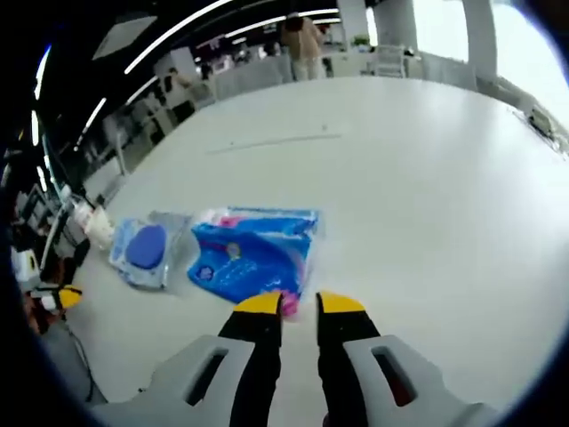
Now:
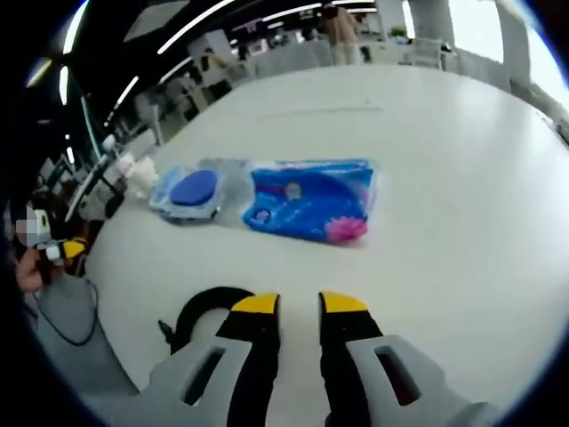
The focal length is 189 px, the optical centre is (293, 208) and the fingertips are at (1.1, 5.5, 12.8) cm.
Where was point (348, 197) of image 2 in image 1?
[285, 264]
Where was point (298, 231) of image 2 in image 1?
[238, 297]
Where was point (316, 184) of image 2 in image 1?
[254, 247]
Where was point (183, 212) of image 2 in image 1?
[138, 275]
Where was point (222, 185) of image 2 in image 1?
[170, 243]
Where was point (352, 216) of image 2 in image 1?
[287, 289]
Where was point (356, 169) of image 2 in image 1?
[294, 236]
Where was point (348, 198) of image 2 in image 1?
[285, 266]
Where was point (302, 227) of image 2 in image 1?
[241, 292]
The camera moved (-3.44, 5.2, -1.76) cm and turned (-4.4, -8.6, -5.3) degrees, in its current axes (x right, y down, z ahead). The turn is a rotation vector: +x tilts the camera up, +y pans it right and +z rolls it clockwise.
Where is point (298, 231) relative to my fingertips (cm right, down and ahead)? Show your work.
In image 1: (238, 297)
Lens distortion: too large to triangulate
Depth by eye ≈ 17.6 cm
Right of the camera = (x - centre x) · depth / focal length = (298 - 293) · 17.6 / 189 = 0.5 cm
Down from the camera = (y - centre y) · depth / focal length = (231 - 208) · 17.6 / 189 = 2.1 cm
Offset = (right, down, depth) - fingertips = (0.5, 2.1, 17.6) - (1.1, 5.5, 12.8) = (-0.6, -3.4, 4.8) cm
Between the fingers? no
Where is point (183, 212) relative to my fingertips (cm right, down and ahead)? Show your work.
In image 1: (138, 275)
Lens distortion: too large to triangulate
Depth by eye ≈ 24.2 cm
Right of the camera ≈ -15.9 cm
Down from the camera ≈ 0.5 cm
Offset = (right, down, depth) - fingertips = (-15.9, 0.5, 24.2) - (1.1, 5.5, 12.8) = (-17.0, -5.0, 11.4) cm
Between the fingers? no
